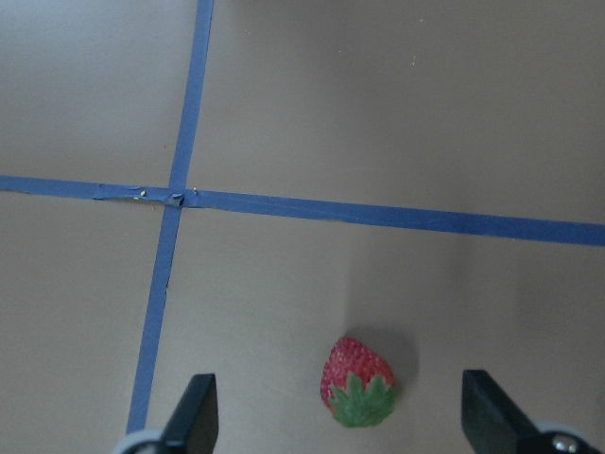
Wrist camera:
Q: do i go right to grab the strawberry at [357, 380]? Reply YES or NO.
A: YES
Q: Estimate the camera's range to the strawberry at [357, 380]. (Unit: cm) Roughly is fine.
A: 18 cm
